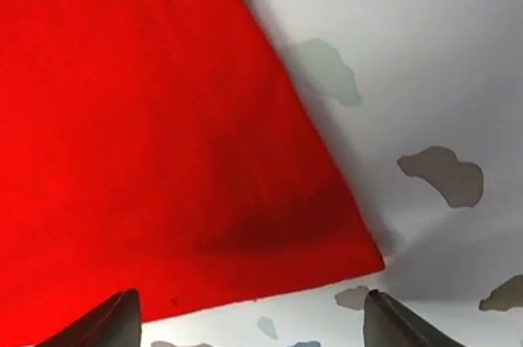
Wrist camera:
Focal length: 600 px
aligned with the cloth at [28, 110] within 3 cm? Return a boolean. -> False
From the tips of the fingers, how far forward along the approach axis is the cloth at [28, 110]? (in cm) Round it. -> Roughly 4 cm ahead of the tips.
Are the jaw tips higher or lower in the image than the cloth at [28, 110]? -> The jaw tips are lower in the image.
